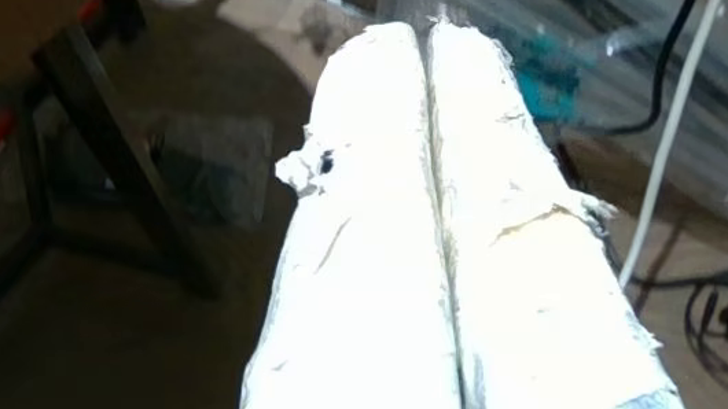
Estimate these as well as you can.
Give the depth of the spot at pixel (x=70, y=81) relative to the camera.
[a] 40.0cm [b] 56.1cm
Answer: a
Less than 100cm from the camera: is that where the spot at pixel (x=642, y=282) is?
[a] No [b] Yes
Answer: b
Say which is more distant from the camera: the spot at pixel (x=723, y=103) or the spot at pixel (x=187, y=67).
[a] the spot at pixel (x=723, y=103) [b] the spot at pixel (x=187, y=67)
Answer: b
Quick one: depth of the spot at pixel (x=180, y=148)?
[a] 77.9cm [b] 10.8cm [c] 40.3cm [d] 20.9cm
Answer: a
